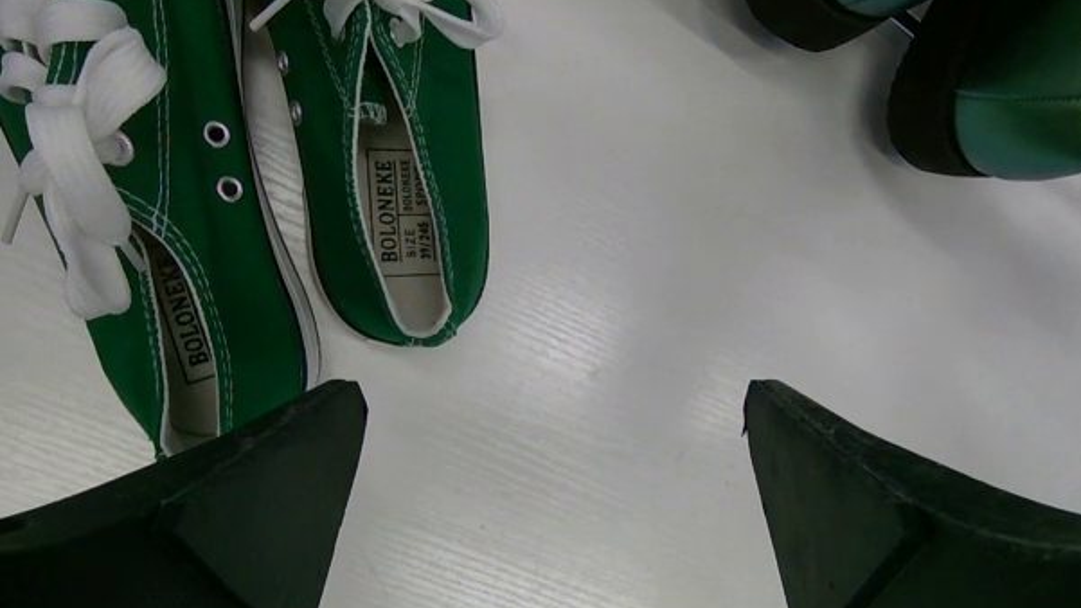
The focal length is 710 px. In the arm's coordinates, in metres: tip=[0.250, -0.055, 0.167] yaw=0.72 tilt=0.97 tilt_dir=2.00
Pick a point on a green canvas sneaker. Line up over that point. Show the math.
Green canvas sneaker: at (121, 117)
Where the gripper would land: (422, 364)
Error right in the picture ≈ -0.092 m
Error up in the picture ≈ 0.068 m
Picture right, in the arm's axes = (cos(yaw), sin(yaw)) = (cos(0.72), sin(0.72)) = (0.752, 0.659)
Picture up, in the arm's axes = (-sin(yaw), cos(yaw)) = (-0.659, 0.752)
Move = error right × picture right + error up × picture up = -0.092 × (0.752, 0.659) + 0.068 × (-0.659, 0.752) = (-0.114, -0.009) m
New position = tip + move = (0.250, -0.055) + (-0.114, -0.009) = (0.136, -0.064) m
Length of the move = √((-0.114)² + (-0.009)²) = 0.114 m
Already lined up (within 0.02 m)? 0.114 ≥ 0.02, so no
